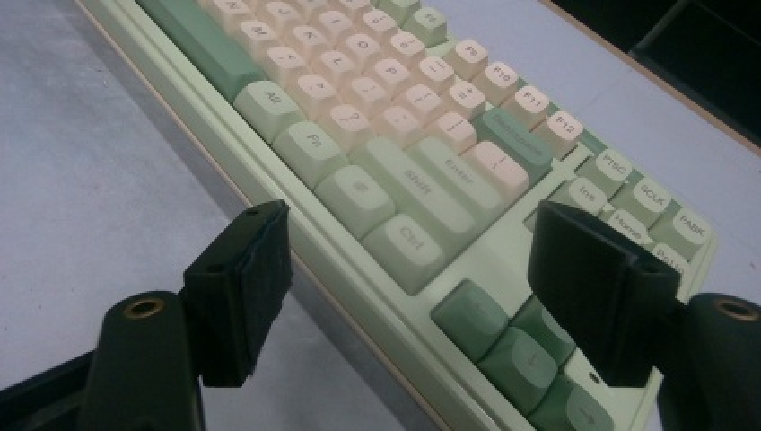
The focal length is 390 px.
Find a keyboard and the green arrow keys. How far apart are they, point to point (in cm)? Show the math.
Keyboard: pixel (359, 88), depth ≈ 15.5 cm
Green arrow keys: pixel (512, 351), depth ≈ 10.8 cm
Gap in the image plane ≈ 9.9 cm
Depth gap = 15.5 - 10.8 = 4.7 cm
Total distance = √(gap in the image plane² + depth gap²) = √(9.9² + 4.7²) = 11.0 cm
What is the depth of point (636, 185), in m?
0.163
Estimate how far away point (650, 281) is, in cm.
6.7
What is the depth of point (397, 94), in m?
0.165
